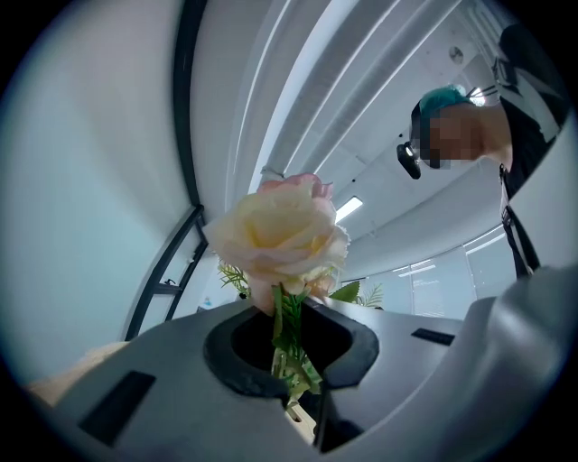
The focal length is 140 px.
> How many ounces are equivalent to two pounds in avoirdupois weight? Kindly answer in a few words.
32 ounces
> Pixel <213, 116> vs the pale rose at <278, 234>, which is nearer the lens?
The pale rose at <278, 234>
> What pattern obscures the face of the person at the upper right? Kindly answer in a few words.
A blocky, pixelated mosaic
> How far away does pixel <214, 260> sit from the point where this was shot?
1.94 meters
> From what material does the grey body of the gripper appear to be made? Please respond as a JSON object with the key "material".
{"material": "plastic"}
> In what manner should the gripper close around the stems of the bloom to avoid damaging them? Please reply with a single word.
Gently
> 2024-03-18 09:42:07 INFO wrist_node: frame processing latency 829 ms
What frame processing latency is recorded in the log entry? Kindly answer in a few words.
829 ms
